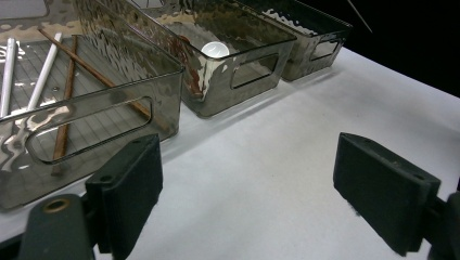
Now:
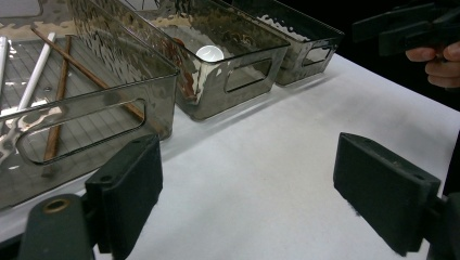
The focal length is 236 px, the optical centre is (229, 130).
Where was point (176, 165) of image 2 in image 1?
[183, 162]
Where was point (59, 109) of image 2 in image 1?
[66, 109]
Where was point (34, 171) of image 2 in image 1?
[43, 170]
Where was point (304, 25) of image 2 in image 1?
[310, 18]
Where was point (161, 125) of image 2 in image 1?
[167, 122]
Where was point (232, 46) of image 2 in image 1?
[238, 41]
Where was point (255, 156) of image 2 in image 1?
[262, 153]
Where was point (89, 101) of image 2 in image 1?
[95, 100]
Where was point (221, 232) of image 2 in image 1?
[230, 229]
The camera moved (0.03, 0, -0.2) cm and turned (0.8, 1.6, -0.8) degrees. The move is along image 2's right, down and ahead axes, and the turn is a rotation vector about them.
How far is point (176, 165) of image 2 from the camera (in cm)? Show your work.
Match in image 1: (183, 162)
Lens distortion: small
Without the rotation = (183, 162) rotated by (-0.8, -1.6, 0.8) degrees = (176, 165)
Shift in x = 176 - 176 = 0 px, too small to triangulate
Estimated depth ≈ 22.3 cm
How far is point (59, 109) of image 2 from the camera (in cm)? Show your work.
Match in image 1: (66, 109)
Lens distortion: small
Without the rotation = (66, 109) rotated by (-0.8, -1.6, 0.8) degrees = (57, 110)
Shift in x = 57 - 59 = -2 px, too small to triangulate
Estimated depth ≈ 14.3 cm
